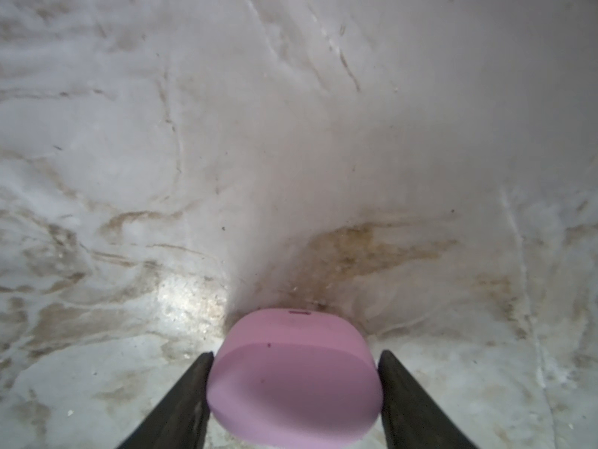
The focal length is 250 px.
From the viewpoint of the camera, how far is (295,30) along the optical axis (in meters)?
0.08

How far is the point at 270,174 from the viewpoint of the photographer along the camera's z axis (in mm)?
92

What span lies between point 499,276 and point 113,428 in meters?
0.18

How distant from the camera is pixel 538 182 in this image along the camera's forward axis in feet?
0.30

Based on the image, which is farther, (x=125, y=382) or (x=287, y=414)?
(x=125, y=382)

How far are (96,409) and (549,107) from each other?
0.22 meters

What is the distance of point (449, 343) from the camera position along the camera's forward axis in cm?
10.7

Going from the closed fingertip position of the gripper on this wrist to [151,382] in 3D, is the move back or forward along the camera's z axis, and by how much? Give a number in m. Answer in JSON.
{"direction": "forward", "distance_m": 0.018}

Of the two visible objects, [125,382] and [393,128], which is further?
[125,382]

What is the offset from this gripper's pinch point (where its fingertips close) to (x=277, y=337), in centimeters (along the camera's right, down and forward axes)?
(-0.5, -1.4, -1.0)

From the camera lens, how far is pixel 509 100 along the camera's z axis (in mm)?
86

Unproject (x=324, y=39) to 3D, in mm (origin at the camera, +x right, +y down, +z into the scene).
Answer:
(8, -57, 82)

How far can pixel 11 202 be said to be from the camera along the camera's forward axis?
9.5 centimetres

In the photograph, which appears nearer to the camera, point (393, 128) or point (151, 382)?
point (393, 128)

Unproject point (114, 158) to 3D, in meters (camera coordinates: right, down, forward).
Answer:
(-0.068, -0.023, 0.091)

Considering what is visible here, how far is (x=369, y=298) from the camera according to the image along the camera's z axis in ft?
0.34

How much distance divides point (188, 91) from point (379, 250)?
88 mm

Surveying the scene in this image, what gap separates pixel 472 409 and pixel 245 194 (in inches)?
5.29

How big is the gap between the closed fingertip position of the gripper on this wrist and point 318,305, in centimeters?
2.3

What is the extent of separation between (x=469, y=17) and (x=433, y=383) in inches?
5.20

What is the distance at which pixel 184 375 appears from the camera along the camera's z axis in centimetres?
8.0

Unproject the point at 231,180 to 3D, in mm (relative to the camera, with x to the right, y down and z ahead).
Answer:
(-25, -15, 92)

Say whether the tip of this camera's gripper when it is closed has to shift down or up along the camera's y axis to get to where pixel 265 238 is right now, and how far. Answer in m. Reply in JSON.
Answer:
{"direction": "up", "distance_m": 0.044}

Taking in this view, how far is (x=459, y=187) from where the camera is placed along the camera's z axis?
0.09 metres

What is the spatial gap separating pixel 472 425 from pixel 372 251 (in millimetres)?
94
